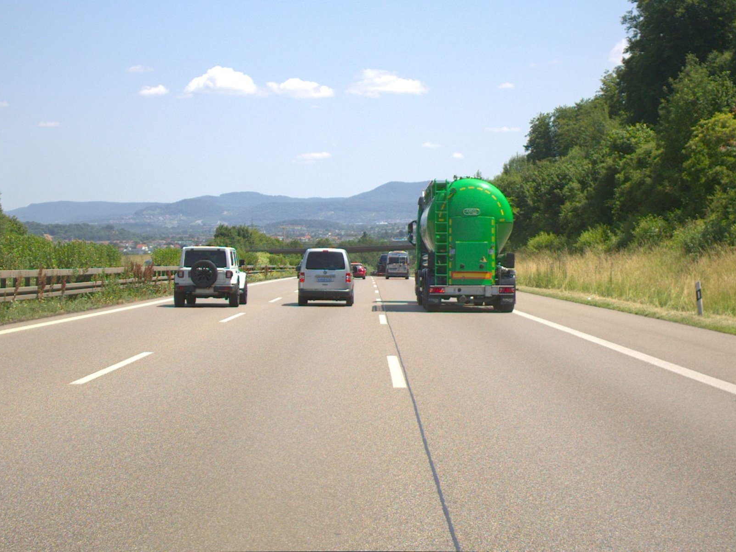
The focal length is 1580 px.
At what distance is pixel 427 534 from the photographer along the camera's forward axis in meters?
8.51

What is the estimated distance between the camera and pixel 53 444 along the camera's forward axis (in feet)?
39.9

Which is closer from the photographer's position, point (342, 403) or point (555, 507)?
point (555, 507)

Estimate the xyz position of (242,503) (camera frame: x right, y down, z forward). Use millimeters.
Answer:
(-751, 1347, 9394)

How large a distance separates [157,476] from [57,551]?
2.62 metres

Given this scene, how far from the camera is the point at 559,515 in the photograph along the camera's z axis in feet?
29.9

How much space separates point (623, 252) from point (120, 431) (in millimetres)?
66335

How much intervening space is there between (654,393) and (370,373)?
12.3ft

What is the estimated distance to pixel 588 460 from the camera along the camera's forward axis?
11.7 metres

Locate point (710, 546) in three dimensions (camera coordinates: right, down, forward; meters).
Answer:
(1.78, 1.39, 8.20)

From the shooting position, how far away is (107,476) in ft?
34.5

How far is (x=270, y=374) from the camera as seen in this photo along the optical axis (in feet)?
62.8

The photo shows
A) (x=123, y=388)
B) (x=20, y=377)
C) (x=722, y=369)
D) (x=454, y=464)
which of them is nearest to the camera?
(x=454, y=464)

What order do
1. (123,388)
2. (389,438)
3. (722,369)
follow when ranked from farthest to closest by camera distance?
(722,369), (123,388), (389,438)

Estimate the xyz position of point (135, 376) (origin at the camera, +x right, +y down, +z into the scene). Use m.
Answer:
(-2.77, 1.19, 18.73)

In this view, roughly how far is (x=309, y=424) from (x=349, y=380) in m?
4.79

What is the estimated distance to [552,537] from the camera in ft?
27.5

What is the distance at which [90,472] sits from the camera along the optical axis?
35.1 feet

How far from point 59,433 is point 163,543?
4955mm

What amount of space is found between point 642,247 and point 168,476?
219 ft

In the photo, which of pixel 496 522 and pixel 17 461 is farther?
pixel 17 461

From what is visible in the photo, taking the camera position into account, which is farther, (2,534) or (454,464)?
(454,464)

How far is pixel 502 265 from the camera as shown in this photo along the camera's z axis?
4354 centimetres
